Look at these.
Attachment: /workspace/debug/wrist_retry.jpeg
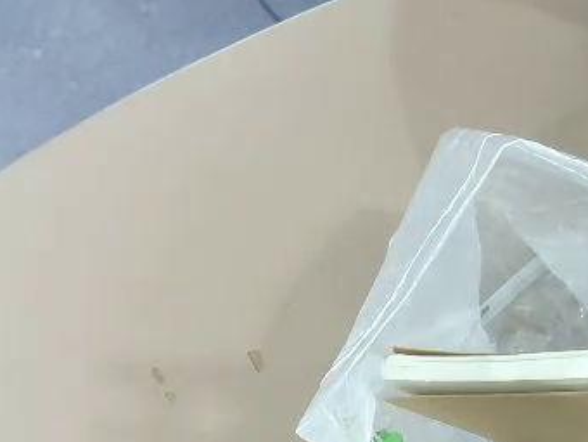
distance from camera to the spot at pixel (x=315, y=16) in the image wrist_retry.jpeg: 0.417m
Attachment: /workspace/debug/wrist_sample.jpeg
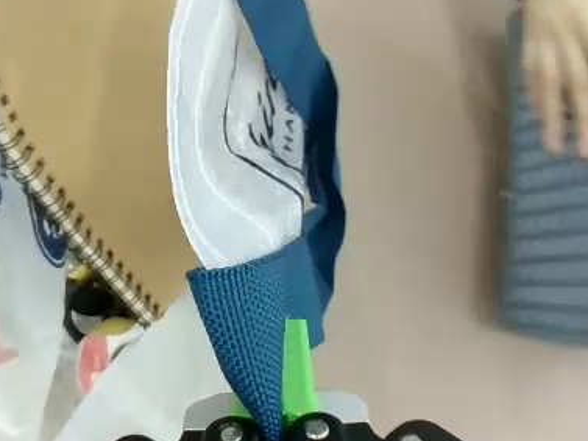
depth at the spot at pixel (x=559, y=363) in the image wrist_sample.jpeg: 0.481m
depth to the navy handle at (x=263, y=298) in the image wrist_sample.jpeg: 0.117m
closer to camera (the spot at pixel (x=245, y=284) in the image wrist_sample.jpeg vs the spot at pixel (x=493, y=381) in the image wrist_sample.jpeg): the spot at pixel (x=245, y=284) in the image wrist_sample.jpeg
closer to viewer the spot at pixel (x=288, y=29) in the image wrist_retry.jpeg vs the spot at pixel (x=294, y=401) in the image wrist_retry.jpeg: the spot at pixel (x=294, y=401) in the image wrist_retry.jpeg
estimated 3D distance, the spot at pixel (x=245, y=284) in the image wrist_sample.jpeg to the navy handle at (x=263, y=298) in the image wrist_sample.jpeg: 0.005m
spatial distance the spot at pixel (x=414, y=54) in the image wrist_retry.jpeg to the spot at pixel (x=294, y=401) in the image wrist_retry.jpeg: 0.237m
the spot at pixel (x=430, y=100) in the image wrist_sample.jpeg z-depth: 0.469m
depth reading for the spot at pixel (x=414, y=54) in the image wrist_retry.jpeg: 0.407m
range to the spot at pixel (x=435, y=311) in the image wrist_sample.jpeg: 0.436m
